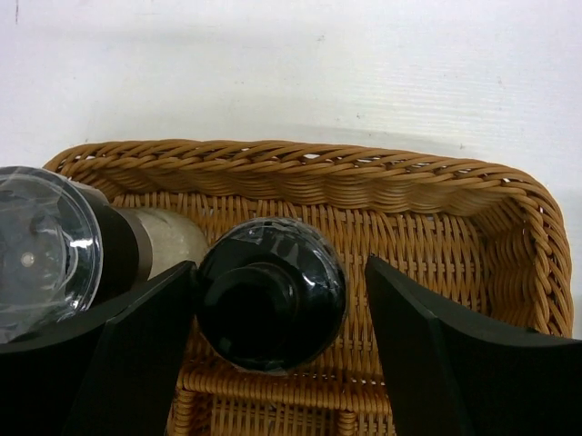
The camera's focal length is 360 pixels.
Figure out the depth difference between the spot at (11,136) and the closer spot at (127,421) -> That's about 190 millimeters.
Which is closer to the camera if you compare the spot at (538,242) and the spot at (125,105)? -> Looks like the spot at (538,242).
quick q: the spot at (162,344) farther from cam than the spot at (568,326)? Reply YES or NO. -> NO.
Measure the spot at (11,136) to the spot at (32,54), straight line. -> 71 millimeters
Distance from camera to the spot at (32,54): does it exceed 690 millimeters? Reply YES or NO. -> NO.
